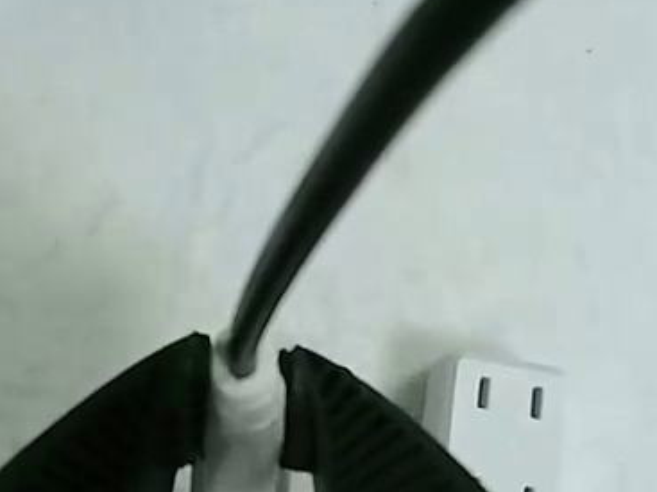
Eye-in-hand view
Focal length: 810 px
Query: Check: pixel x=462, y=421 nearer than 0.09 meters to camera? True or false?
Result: false
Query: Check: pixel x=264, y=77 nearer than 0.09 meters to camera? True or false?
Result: false
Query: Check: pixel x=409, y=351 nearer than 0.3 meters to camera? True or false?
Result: true
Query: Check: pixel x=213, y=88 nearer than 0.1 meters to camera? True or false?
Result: false
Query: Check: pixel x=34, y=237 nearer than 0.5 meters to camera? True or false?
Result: true
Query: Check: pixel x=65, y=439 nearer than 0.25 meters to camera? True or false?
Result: true
